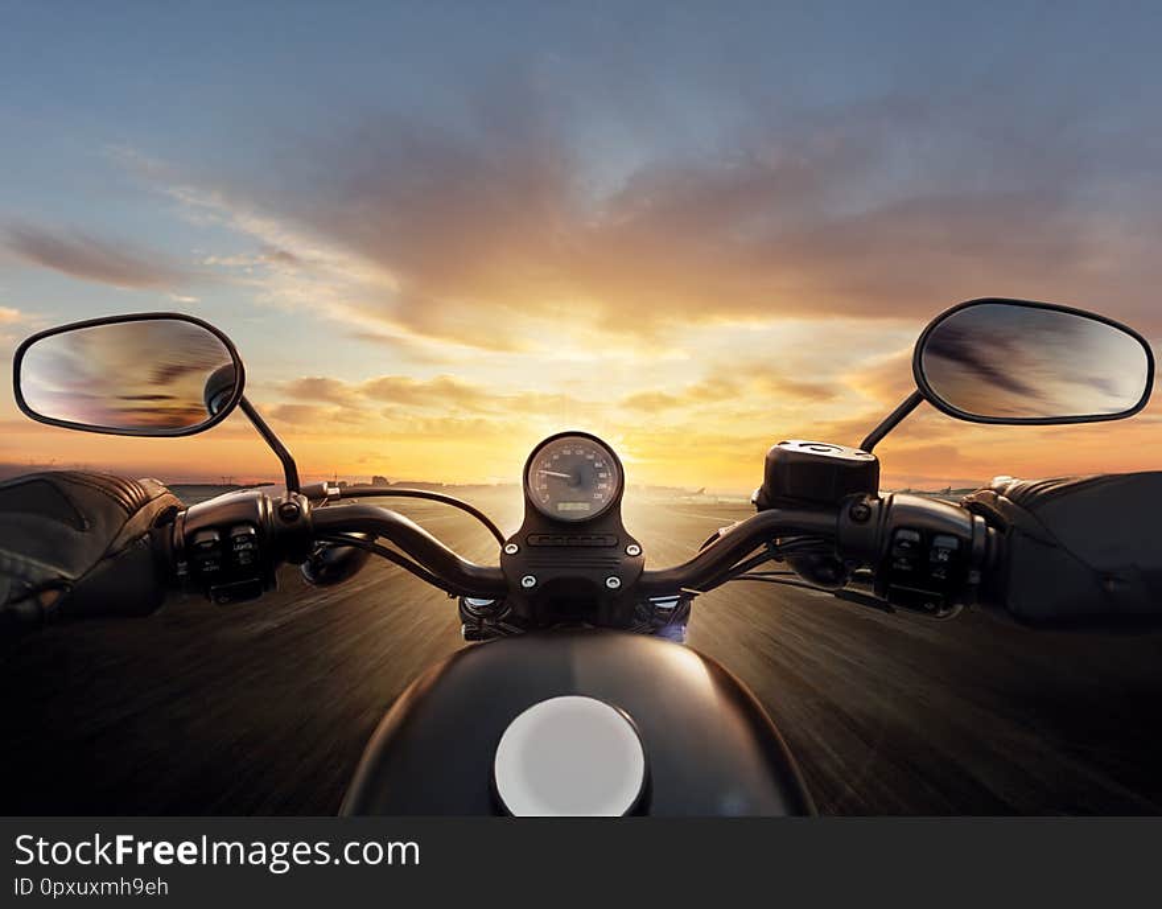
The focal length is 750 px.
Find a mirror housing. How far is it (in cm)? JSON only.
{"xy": [139, 383], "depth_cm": 59.4}
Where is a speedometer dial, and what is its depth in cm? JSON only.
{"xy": [573, 478], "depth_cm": 56.2}
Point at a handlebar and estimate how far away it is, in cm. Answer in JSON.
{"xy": [839, 537], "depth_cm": 51.0}
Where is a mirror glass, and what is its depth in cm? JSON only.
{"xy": [1033, 365], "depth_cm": 59.4}
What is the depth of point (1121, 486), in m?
0.449
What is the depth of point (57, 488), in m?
0.464
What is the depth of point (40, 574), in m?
0.442
